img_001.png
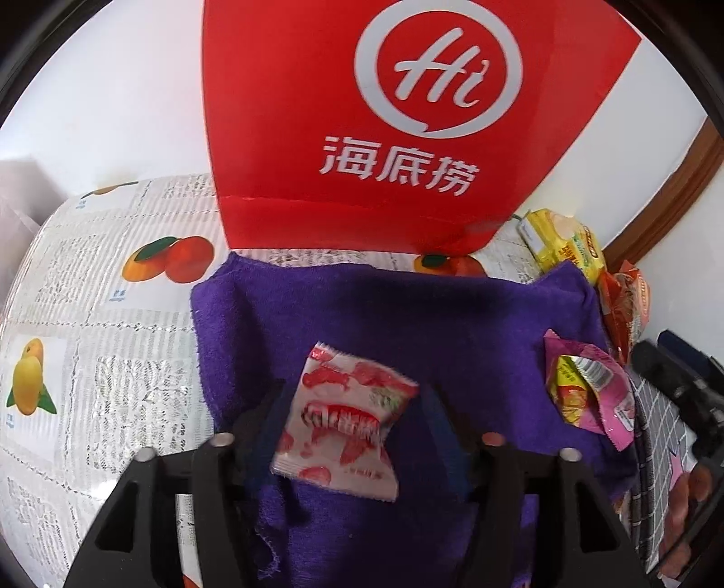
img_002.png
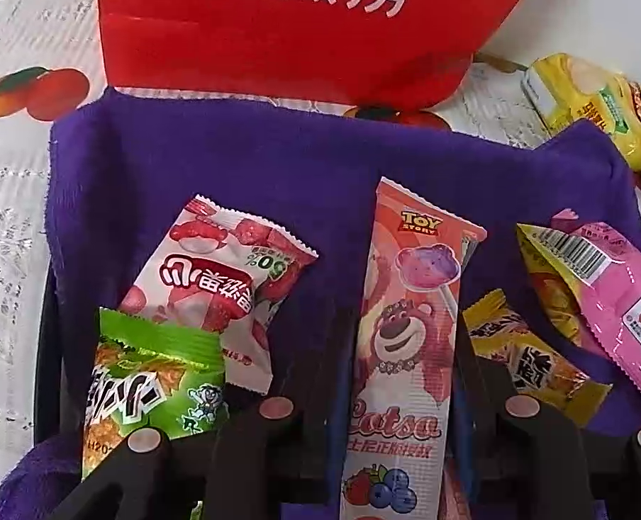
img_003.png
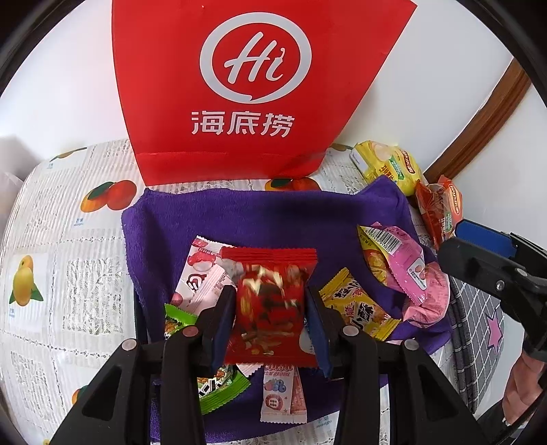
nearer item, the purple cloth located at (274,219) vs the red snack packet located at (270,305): red snack packet
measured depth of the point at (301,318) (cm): 10.2
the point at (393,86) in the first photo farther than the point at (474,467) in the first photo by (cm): 3.0
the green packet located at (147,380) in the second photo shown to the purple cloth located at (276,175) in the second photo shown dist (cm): 12.5
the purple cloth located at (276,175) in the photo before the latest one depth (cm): 20.7
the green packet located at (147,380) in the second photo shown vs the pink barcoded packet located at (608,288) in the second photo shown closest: green packet
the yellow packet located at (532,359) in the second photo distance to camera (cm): 14.7
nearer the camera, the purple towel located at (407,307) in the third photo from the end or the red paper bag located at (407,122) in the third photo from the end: red paper bag
